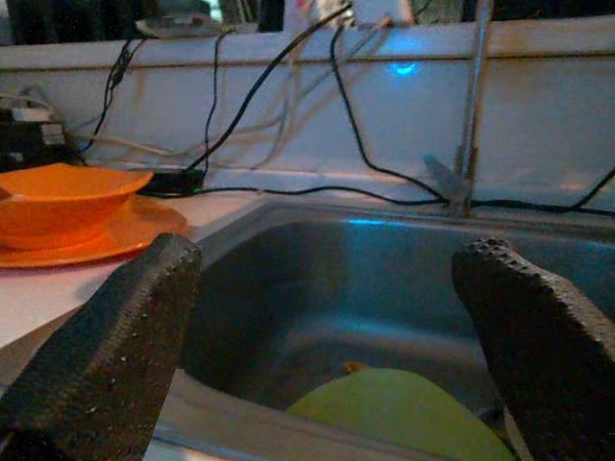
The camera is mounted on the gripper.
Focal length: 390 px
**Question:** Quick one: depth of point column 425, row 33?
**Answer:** 47.5 cm.

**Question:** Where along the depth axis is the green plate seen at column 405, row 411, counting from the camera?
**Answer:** 39.1 cm.

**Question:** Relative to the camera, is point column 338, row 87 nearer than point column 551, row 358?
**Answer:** No.

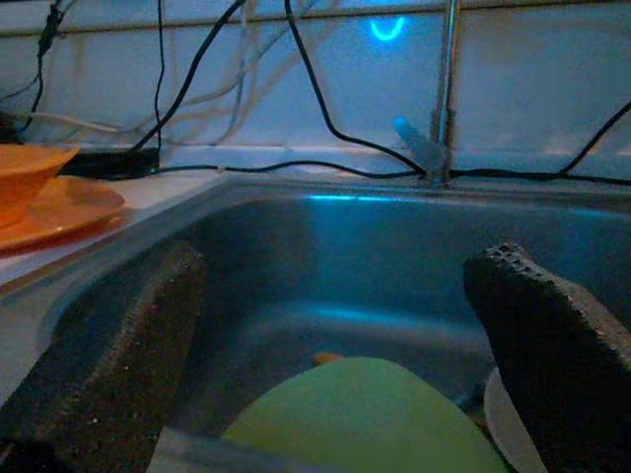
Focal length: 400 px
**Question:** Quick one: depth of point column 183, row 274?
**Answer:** 8.3 cm.

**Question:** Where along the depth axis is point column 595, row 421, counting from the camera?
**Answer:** 6.3 cm.

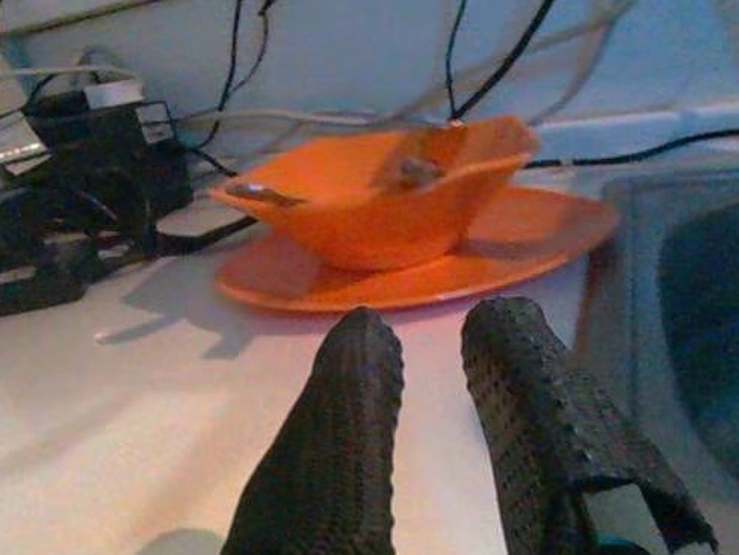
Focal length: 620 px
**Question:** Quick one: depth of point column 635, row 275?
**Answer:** 29.7 cm.

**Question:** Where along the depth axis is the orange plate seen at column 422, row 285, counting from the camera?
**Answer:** 31.3 cm.

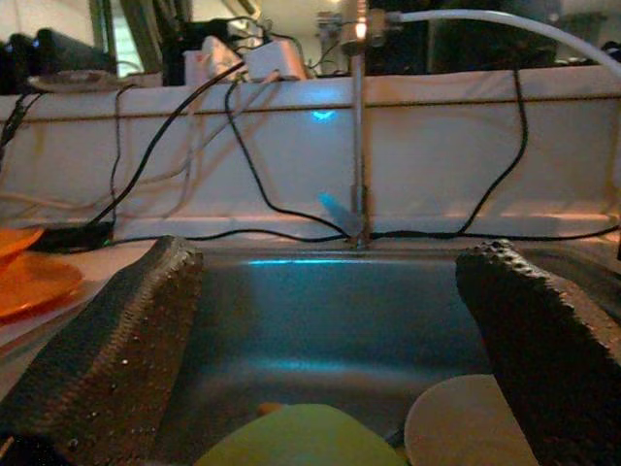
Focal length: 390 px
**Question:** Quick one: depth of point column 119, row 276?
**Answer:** 7.5 cm.

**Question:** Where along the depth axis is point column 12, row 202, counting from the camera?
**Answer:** 64.4 cm.

